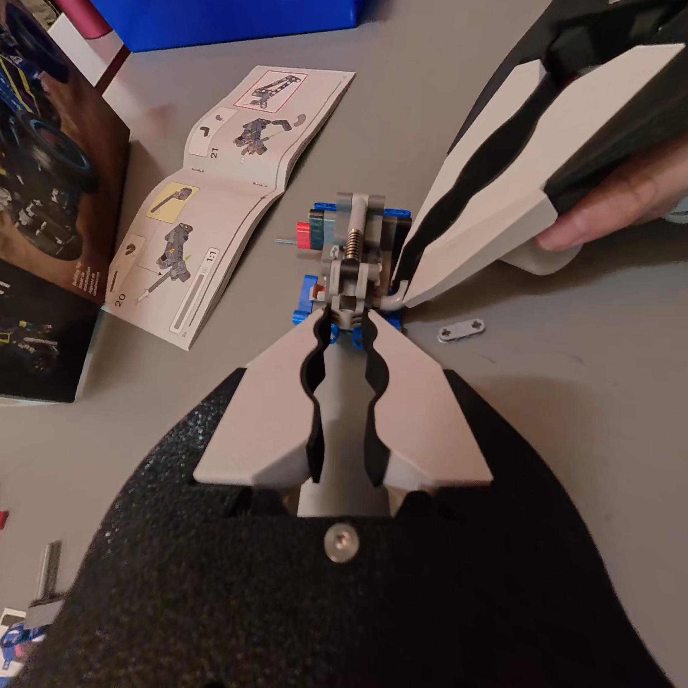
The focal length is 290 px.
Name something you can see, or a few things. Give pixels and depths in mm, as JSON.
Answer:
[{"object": "grey table", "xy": [558, 391], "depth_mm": 142}, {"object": "dark box", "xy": [48, 208], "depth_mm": 183}, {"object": "small flat grey link", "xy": [460, 330], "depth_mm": 154}, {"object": "open instruction booklet", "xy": [230, 201], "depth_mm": 213}, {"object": "bent grey tube", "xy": [394, 299], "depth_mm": 140}]

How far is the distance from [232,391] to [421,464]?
57 millimetres

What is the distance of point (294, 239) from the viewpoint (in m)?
0.201

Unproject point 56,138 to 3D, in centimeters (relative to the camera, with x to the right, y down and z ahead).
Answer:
(-19.6, -14.0, 19.6)

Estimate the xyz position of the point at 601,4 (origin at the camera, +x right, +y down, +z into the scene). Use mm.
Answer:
(84, -110, 94)

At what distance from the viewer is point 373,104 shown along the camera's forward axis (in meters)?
0.232

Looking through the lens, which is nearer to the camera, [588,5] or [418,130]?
[588,5]

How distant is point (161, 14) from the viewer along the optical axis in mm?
287

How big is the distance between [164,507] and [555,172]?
13.6 centimetres

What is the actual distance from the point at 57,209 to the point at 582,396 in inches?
12.82

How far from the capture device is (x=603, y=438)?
0.132 metres

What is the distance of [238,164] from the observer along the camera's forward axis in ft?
0.740

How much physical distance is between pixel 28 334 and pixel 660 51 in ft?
0.937

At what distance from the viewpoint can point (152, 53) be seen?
321 mm

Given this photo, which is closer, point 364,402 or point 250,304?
point 364,402

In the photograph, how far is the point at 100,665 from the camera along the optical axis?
3.8 centimetres

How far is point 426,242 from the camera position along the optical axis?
13.4 cm

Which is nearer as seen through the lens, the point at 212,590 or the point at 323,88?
the point at 212,590
